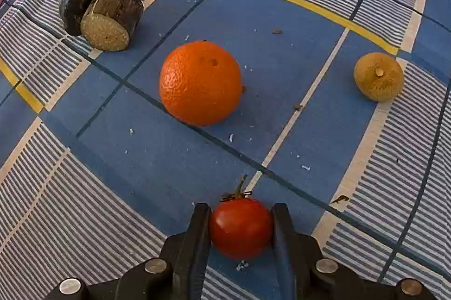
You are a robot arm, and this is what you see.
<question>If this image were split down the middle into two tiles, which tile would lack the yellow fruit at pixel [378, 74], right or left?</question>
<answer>left</answer>
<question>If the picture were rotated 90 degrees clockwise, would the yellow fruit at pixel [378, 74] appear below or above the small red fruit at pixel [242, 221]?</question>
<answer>below</answer>
